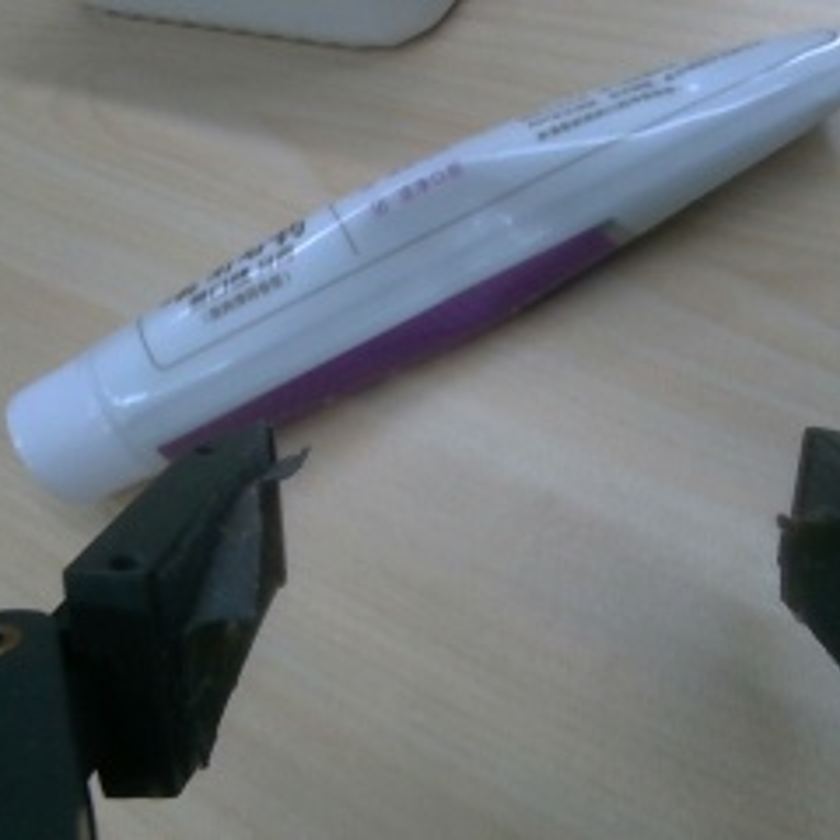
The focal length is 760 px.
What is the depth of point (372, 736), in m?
0.14
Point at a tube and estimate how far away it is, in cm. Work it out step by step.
Location: (460, 264)
Edges: (442, 152), (521, 309)
Span in the image = √((521 - 442)² + (309 - 152)²) = 176 px
True span ≈ 3.5 cm
Distance = focal length · true span / span in the image = 760 · 3.5 / 176 = 15.1 cm
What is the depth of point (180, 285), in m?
0.19
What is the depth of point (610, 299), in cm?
16.7
